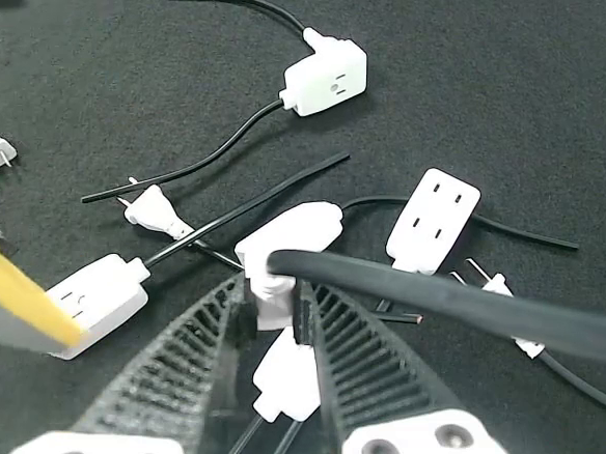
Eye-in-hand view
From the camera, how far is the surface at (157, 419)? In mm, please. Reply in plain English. From the lens, the surface at (157, 419) is about 88 mm away.
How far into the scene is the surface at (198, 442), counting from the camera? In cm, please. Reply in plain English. Relative to the camera, the surface at (198, 442) sits at a depth of 8.3 cm.
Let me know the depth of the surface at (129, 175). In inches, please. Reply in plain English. The depth of the surface at (129, 175) is 11.1 in.
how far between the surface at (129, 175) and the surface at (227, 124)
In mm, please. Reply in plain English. The surface at (129, 175) and the surface at (227, 124) are 67 mm apart.
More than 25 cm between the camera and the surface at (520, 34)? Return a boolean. true
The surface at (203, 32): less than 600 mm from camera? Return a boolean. true
